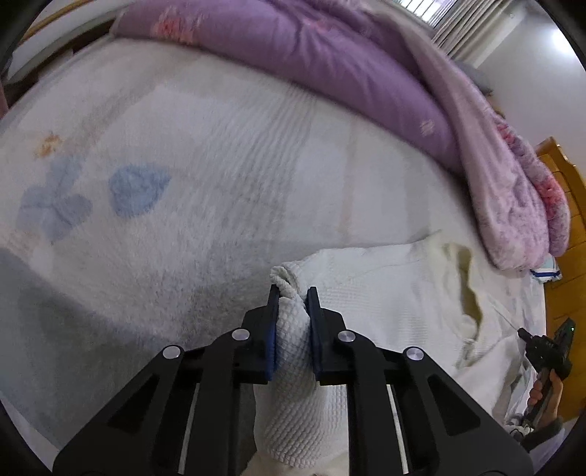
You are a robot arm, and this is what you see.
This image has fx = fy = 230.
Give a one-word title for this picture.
Laundry
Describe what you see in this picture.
A black gripper pinches a piece of cream fabric above a pale patterned sheet, with bunched purple bedding behind it and another black gripper at the right edge.
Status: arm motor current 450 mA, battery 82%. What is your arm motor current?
My arm motor current is 450 mA.
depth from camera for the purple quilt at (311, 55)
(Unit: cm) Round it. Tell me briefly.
Around 25 centimeters.
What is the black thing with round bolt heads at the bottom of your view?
a robot gripper
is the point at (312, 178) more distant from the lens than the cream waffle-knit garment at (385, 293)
Yes
